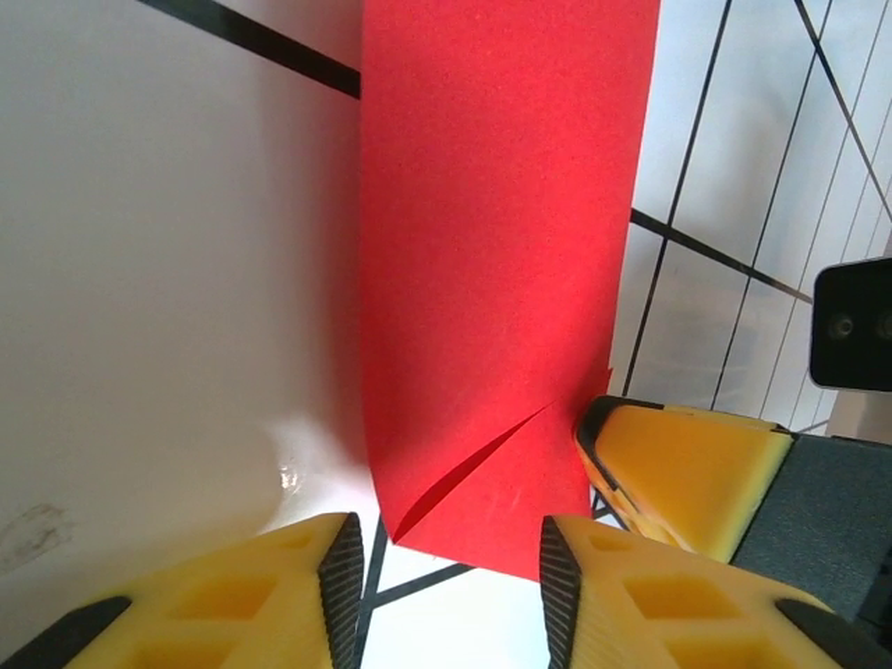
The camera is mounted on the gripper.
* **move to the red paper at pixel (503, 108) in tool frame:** right by 0.4 inches; up by 2.6 inches; forward by 1.7 inches
